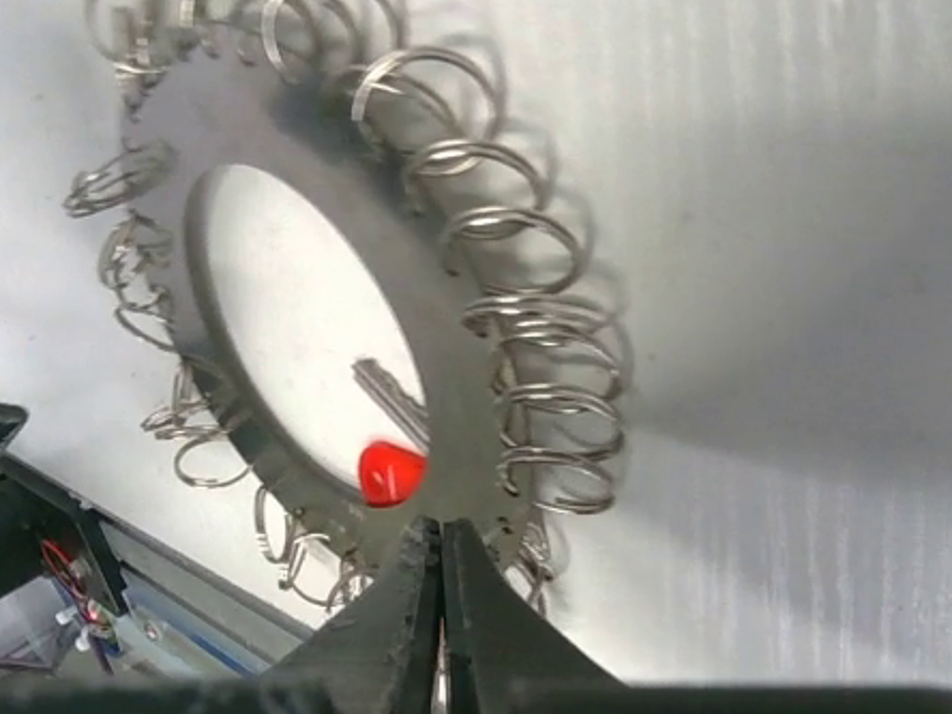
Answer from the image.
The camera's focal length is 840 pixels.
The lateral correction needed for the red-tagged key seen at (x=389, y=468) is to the left.
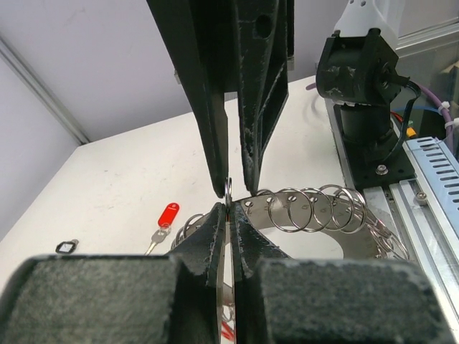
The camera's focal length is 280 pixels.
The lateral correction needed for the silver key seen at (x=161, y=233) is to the left.
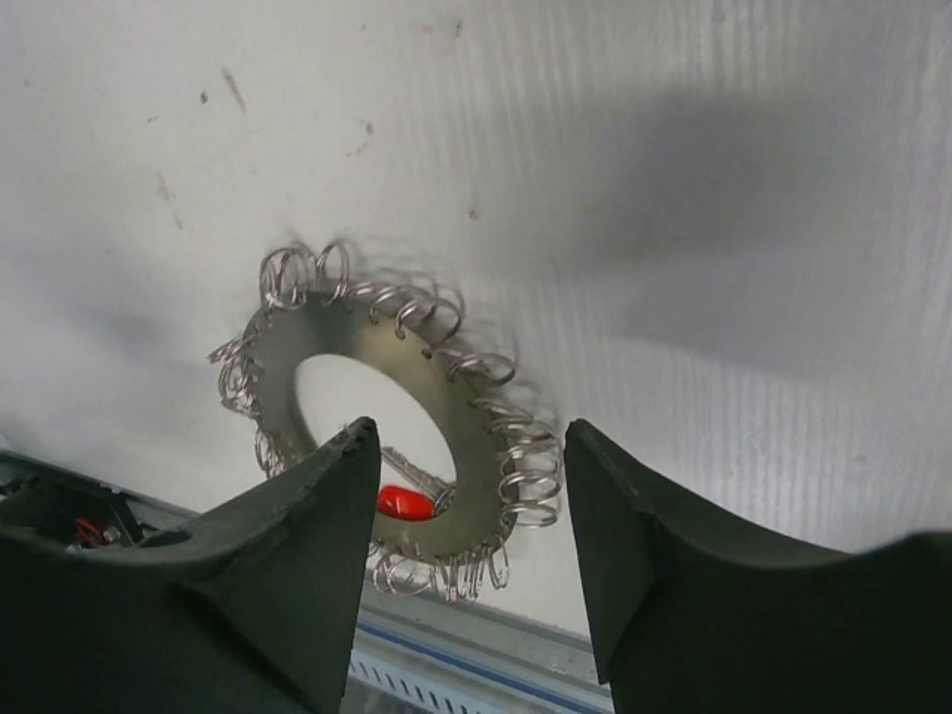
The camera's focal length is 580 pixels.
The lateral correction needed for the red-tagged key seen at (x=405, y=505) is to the left.
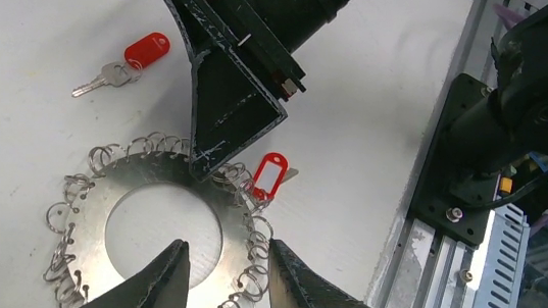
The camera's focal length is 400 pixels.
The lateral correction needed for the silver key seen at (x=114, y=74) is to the left.
